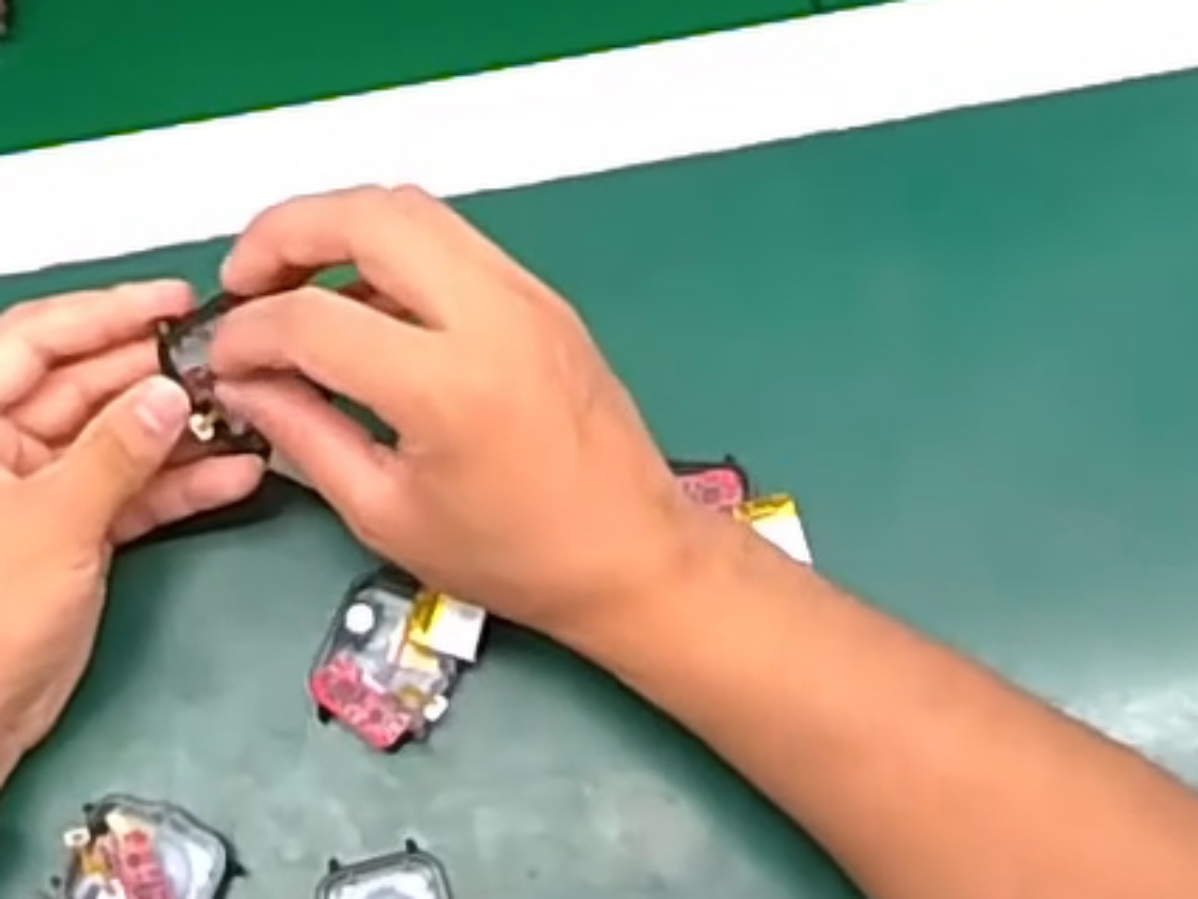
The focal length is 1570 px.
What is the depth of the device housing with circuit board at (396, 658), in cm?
46.4
